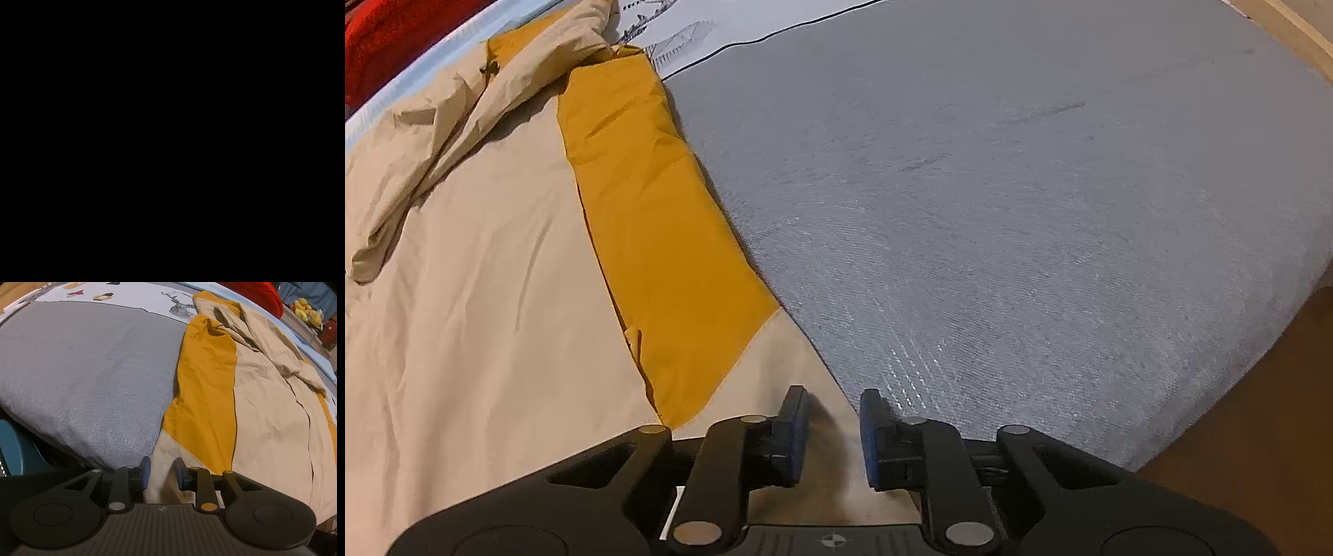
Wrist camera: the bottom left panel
Please compute the straight-line distance between the grey bed at (88, 370) and the spot at pixel (247, 303). A rough figure will do.
They're about 0.85 metres apart.

Please compute the straight-line distance between the spot at pixel (271, 457) and the spot at pixel (222, 427). A rough figure will do.
They're about 0.10 metres apart.

Please compute the straight-line distance between the spot at pixel (136, 377) and the spot at pixel (87, 497). A rough figure will do.
They're about 0.19 metres apart.

Please compute the straight-line distance between the spot at pixel (96, 334) and the spot at pixel (217, 471). A rough figure will do.
They're about 0.31 metres apart.

The spot at pixel (87, 497) or the grey bed at (88, 370), farther from camera?
The grey bed at (88, 370) is further.

Give me the range from the camera to the spot at pixel (217, 471). A rough figure will do.
I'd say 0.17 metres.

How much farther than the spot at pixel (136, 377) is the spot at pixel (247, 303) from the camera? A rough figure will do.
Depth difference is 0.33 metres.

